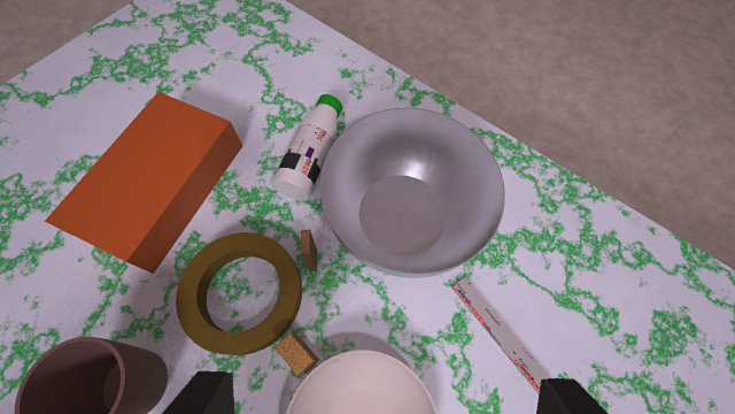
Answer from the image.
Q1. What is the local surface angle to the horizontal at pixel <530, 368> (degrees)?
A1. 1 deg.

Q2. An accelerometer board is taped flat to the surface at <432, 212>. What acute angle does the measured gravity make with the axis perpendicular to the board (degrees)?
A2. 0 deg.

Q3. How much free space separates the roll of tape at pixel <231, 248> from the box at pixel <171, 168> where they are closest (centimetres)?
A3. 4 cm.

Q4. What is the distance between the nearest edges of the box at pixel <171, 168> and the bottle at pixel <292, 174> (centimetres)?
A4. 6 cm.

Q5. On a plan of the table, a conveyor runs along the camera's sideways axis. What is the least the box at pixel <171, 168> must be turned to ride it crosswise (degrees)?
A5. 20 deg.

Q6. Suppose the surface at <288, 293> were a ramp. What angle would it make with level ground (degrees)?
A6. 0 deg.

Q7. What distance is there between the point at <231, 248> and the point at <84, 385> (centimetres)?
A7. 16 cm.

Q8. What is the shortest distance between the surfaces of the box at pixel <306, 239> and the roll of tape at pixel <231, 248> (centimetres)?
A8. 1 cm.

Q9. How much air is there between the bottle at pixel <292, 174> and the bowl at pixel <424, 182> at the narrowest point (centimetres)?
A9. 3 cm.

